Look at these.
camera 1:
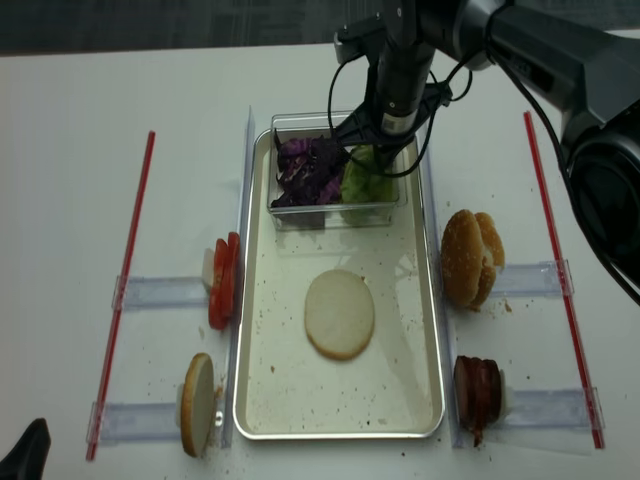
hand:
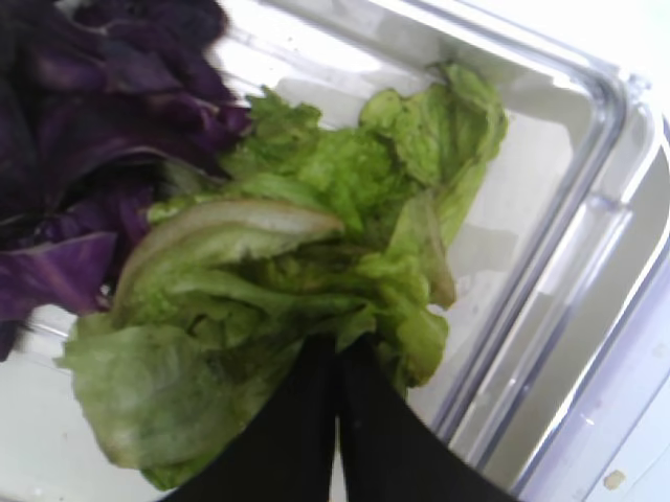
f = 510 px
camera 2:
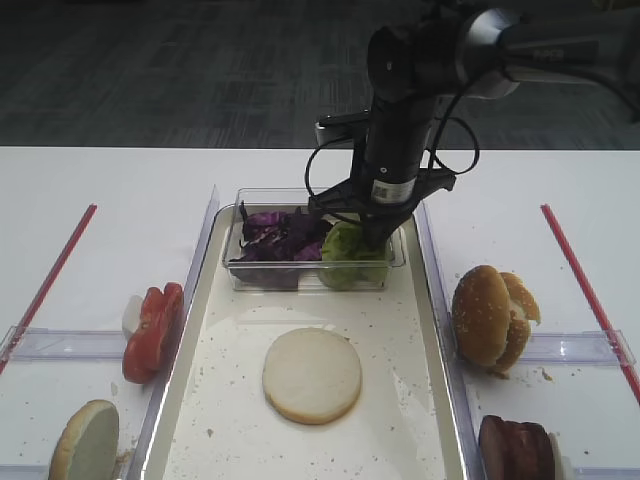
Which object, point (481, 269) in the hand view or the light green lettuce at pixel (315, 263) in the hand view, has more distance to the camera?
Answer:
point (481, 269) in the hand view
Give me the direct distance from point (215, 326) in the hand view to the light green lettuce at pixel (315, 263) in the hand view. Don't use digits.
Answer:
three centimetres
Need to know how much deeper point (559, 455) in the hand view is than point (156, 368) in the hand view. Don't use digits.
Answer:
four centimetres
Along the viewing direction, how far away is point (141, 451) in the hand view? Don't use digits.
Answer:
twelve centimetres
